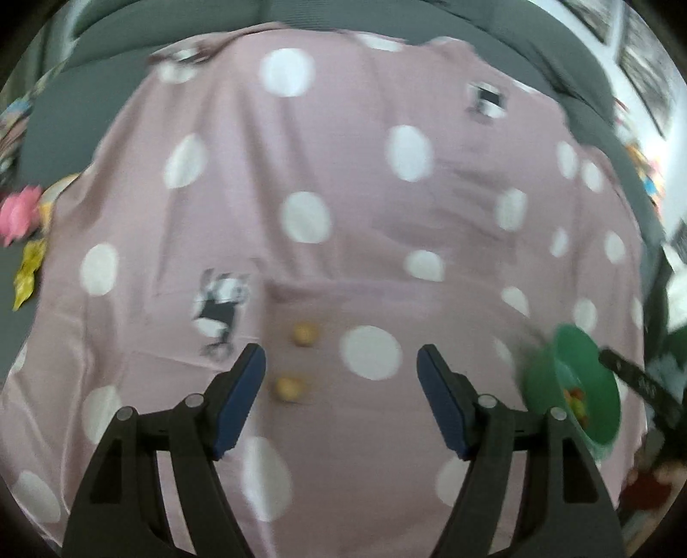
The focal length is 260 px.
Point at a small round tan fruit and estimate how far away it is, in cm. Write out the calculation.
Position in the image: (306, 334)
Edge pixels: (292, 334), (318, 334)
Size in the image = 318 − 292 = 26 px
Actual size ≈ 2.8 cm
Distance from the camera = focal length × actual size / size in the image = 260 × 2.8 / 26 = 28.0 cm
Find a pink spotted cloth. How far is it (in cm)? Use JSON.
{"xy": [342, 189], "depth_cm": 33.1}
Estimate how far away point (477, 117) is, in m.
0.28
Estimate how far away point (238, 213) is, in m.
0.28
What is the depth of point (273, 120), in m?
0.27
